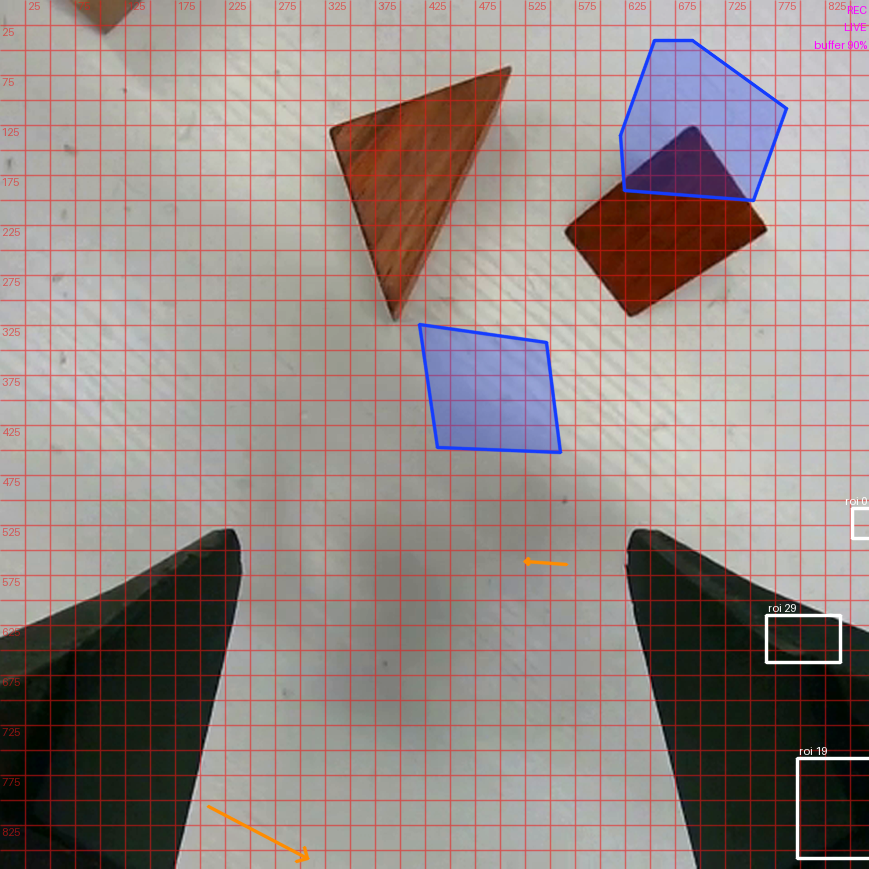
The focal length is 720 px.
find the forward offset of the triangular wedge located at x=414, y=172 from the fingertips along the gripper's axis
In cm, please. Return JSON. {"answer_cm": 6.3}
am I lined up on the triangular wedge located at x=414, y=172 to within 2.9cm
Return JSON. {"answer": false}
